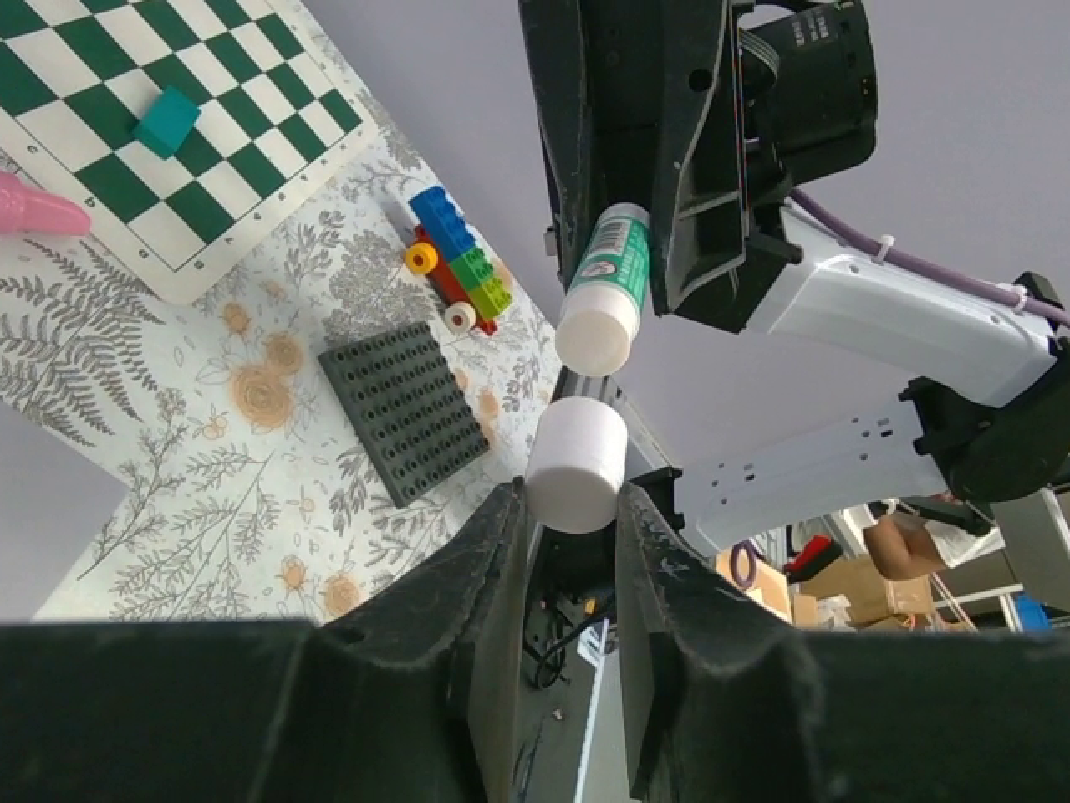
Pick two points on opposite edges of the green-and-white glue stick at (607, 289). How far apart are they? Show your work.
True size ≈ 1.8 cm
Endpoints: (574, 277), (644, 303)
Size in the image = √((644 − 574)² + (303 − 277)²) = 75 px
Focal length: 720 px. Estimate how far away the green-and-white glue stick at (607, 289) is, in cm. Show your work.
Distance from the camera = focal length × true size / size in the image = 720 × 1.8 / 75 = 17.3 cm
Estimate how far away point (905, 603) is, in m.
3.338
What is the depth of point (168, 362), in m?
0.425
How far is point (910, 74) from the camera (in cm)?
64.6
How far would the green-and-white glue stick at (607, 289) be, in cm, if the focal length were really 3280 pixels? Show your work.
Distance from the camera = focal length × true size / size in the image = 3280 × 1.8 / 75 = 78.7 cm
